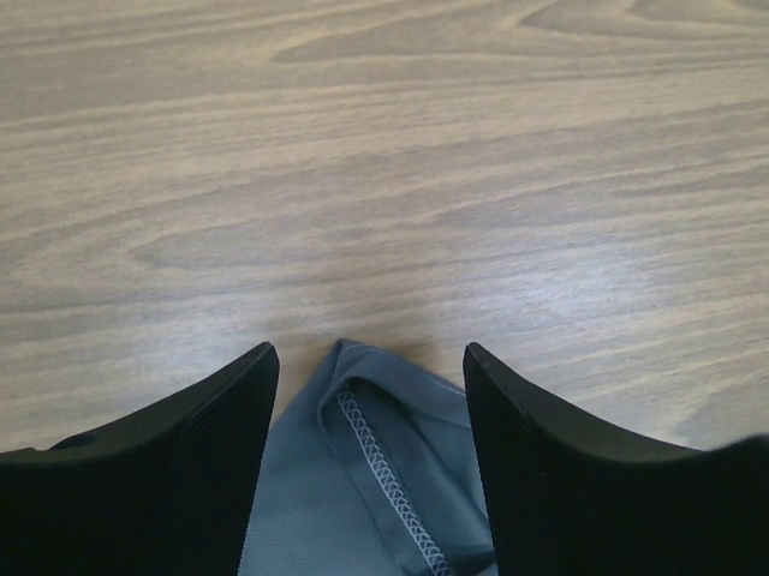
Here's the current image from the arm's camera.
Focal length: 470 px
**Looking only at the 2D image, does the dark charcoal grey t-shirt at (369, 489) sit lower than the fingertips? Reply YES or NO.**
YES

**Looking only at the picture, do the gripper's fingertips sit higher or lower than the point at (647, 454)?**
higher

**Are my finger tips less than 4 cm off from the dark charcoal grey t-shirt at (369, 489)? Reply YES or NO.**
NO

